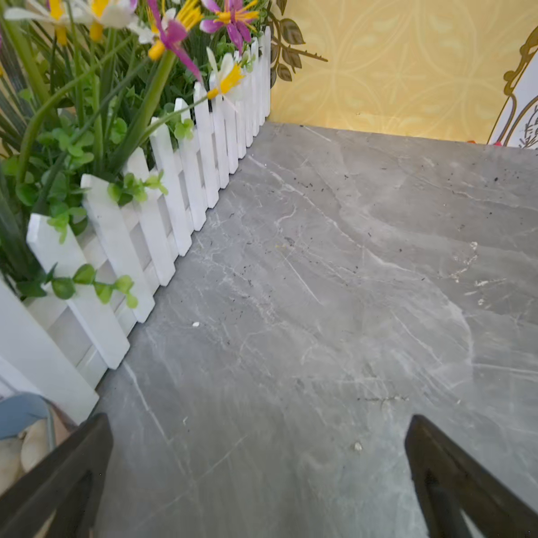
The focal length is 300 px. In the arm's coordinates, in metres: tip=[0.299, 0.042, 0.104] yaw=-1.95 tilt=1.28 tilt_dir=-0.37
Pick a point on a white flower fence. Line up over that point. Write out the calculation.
White flower fence: pixel (43, 346)
Where the gripper would land: (259, 501)
Gap right in the picture ≈ -0.105 m
Gap up in the picture ≈ 0.047 m
Picture right, in the arm's axes = (cos(yaw), sin(yaw)) = (cos(-1.95), sin(-1.95)) = (-0.370, -0.929)
Picture up, in the arm's axes = (-sin(yaw), cos(yaw)) = (0.929, -0.370)
Move = gap right × picture right + gap up × picture up = -0.105 × (-0.370, -0.929) + 0.047 × (0.929, -0.370) = (0.083, 0.080) m
Target = tip + move = (0.299, 0.042) + (0.083, 0.080) = (0.382, 0.122) m
Length of the move = √(0.083² + 0.080²) = 0.115 m
Lined up already (within 0.02 m)? 0.115 ≥ 0.02, so no
